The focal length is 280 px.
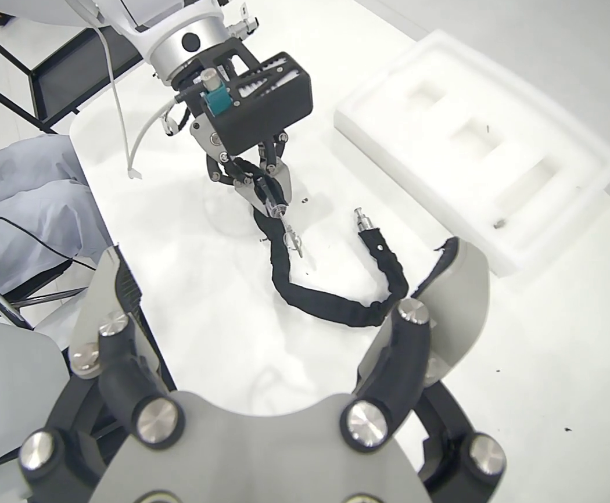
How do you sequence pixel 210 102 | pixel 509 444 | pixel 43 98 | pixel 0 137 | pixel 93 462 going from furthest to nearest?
1. pixel 0 137
2. pixel 43 98
3. pixel 509 444
4. pixel 210 102
5. pixel 93 462

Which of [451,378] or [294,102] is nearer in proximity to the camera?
[294,102]

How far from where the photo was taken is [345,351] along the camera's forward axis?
361mm

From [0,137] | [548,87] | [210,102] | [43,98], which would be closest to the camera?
[210,102]

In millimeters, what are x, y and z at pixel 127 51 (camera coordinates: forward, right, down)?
(820, -619, -698)

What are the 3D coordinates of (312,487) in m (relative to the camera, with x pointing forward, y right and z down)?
(0.052, 0.001, 0.043)

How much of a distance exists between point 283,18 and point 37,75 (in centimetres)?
110.3

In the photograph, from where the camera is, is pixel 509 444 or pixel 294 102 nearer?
pixel 294 102

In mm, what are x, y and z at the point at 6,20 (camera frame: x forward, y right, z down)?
(1688, -2525, -1965)

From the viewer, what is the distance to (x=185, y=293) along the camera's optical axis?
1.297 feet

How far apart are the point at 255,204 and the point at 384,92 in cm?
27.0

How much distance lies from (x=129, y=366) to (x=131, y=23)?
251 mm

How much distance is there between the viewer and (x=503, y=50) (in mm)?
1126

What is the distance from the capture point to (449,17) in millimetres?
1194

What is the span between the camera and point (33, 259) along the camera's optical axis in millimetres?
552

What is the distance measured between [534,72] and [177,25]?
1.484 meters

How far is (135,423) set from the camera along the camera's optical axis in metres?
0.056

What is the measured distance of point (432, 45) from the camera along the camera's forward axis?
1.299ft

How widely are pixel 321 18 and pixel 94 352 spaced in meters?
0.625

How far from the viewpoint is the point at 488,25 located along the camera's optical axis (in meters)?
1.162

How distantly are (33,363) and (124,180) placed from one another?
1.022 ft

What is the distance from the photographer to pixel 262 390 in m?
0.359

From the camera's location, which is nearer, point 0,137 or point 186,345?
point 186,345
